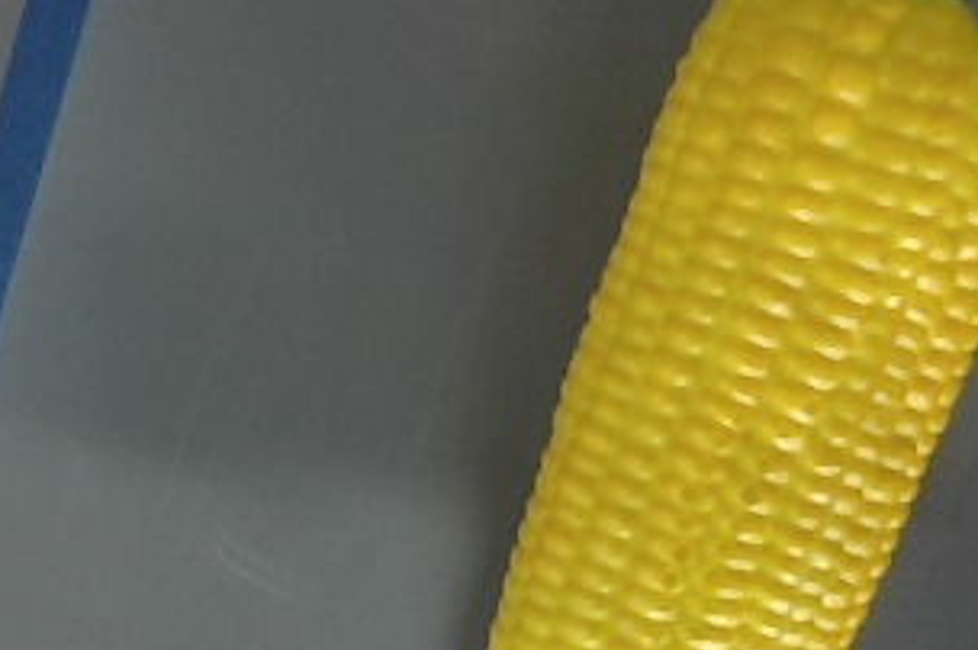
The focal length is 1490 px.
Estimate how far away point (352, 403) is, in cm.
23.3
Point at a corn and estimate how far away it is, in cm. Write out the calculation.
Position in the image: (796, 294)
Edges: (539, 481), (869, 599)
Size in the image = sqrt((869 - 539)^2 + (599 - 481)^2) = 350 px
True size: about 4.7 cm
Depth = focal length * true size / size in the image = 1490 * 4.7 / 350 = 20.0 cm
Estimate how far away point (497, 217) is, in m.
0.23
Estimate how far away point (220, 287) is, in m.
0.23
